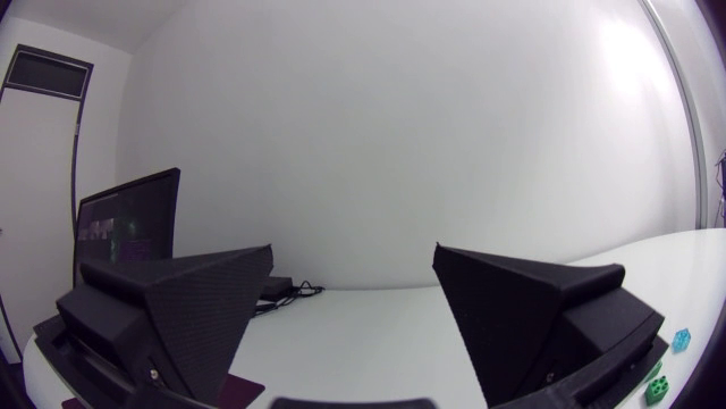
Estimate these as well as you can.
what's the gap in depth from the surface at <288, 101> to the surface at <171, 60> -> 11.0 inches
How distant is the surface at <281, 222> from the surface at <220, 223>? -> 12.8 inches
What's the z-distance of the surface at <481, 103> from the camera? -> 27.5 inches
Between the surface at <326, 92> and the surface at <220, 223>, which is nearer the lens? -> the surface at <326, 92>
